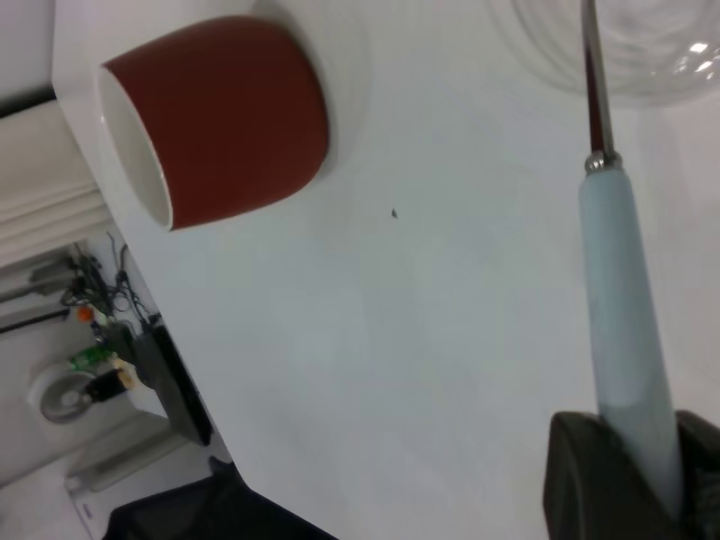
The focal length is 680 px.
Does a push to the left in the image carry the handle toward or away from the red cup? Toward
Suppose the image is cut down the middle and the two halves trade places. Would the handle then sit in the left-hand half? Yes
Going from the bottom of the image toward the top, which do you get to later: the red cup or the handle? The red cup
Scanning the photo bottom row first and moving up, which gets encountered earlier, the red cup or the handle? The handle
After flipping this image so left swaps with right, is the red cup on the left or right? Right
